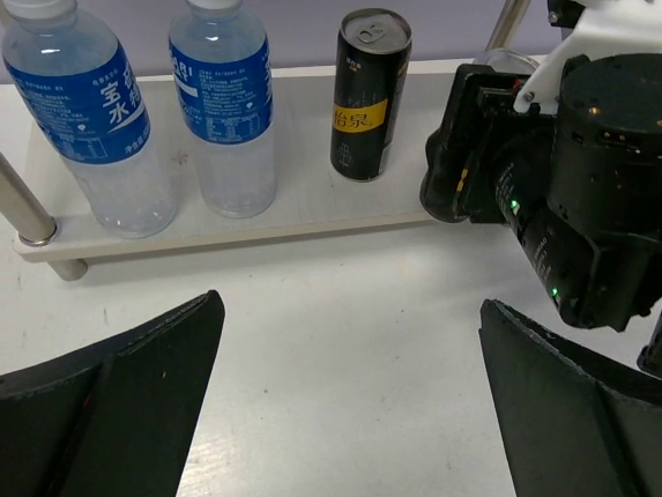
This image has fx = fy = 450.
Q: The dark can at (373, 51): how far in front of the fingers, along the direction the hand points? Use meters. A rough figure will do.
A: roughly 0.23 metres
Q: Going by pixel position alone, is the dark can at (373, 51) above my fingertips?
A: yes
